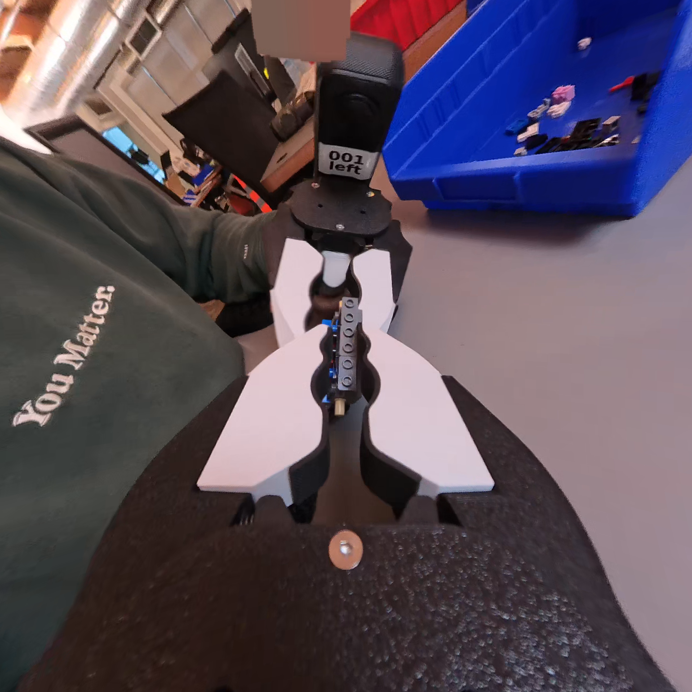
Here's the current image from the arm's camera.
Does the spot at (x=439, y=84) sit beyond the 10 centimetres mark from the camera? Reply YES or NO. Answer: YES.
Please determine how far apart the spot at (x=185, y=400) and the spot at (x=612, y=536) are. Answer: About 29.4 centimetres.
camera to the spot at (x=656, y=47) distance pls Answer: About 25.4 centimetres.
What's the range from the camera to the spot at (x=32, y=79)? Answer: About 383.7 centimetres.
